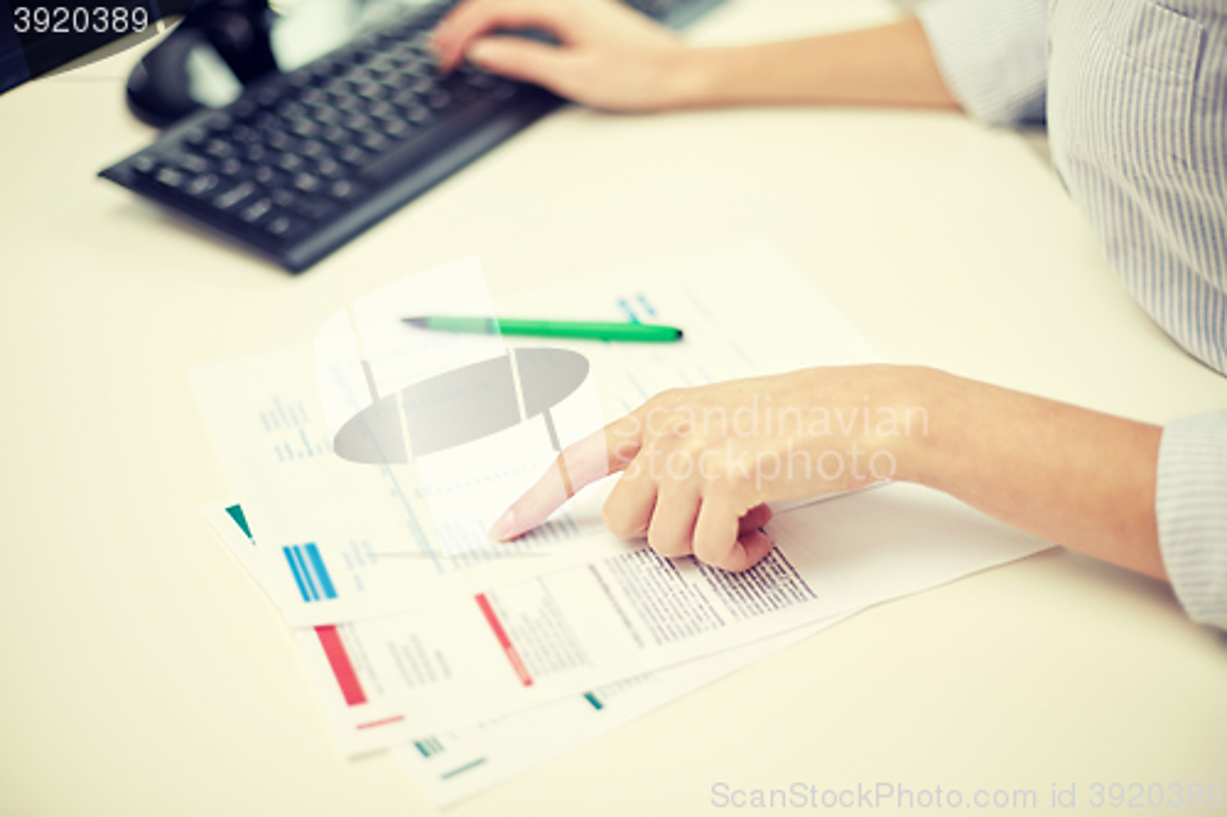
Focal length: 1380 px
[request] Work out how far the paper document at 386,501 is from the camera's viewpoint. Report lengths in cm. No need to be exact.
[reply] Roughly 60cm
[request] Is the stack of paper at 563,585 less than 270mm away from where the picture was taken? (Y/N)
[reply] N
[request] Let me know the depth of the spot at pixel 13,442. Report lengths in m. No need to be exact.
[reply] Roughly 0.62m
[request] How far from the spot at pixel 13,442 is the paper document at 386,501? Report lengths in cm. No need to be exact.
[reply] Roughly 18cm
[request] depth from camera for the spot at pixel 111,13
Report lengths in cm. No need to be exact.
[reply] Roughly 69cm
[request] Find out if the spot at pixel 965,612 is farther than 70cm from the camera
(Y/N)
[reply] N
